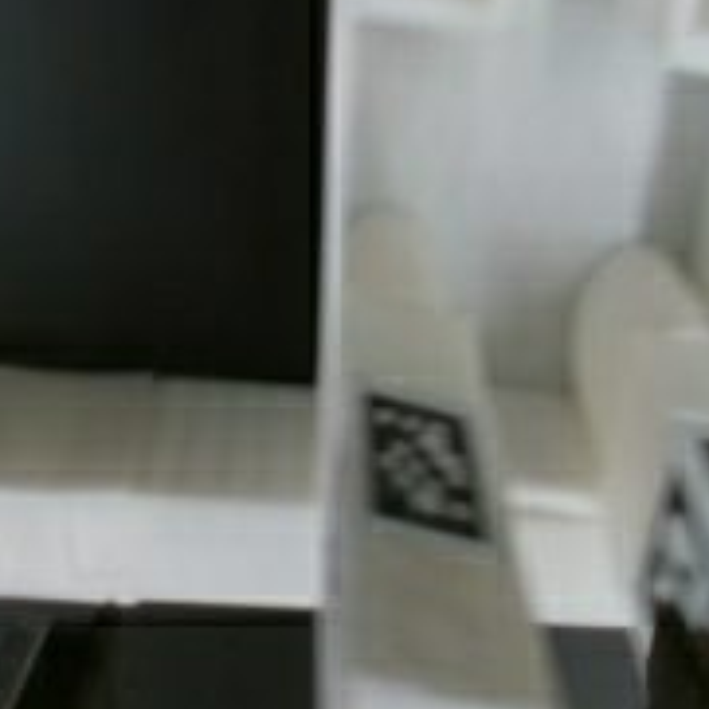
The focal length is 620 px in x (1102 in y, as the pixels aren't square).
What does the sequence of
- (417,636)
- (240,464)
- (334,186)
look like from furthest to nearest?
(240,464)
(334,186)
(417,636)

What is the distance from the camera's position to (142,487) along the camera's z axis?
5.85 inches

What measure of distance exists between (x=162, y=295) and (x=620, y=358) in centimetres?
11.8

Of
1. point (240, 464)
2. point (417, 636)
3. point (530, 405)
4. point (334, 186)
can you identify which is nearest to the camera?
point (417, 636)

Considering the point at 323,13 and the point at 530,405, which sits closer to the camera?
the point at 323,13

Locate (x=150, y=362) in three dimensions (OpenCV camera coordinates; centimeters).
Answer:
(-5.7, 0.1, 17.4)

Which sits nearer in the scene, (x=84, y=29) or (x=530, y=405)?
(x=84, y=29)

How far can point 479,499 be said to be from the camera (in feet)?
0.37

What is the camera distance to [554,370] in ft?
0.58

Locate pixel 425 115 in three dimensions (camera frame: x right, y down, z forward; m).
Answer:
(0.018, -0.034, 0.154)

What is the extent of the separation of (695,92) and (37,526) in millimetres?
171

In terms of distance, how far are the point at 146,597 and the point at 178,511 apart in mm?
18

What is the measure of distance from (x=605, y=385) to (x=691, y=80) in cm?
4.7

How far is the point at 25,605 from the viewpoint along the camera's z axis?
0.644 ft

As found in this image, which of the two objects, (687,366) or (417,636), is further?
(687,366)

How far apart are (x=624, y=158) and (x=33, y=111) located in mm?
149

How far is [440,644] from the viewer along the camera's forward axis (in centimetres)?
9.4

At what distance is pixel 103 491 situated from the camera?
14.7 centimetres

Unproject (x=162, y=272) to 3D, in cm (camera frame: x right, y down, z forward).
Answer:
(-5.2, -1.3, 16.6)

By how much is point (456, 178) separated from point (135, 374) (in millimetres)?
94

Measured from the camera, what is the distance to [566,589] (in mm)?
166

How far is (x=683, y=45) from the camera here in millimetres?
124

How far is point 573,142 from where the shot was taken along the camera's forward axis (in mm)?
157
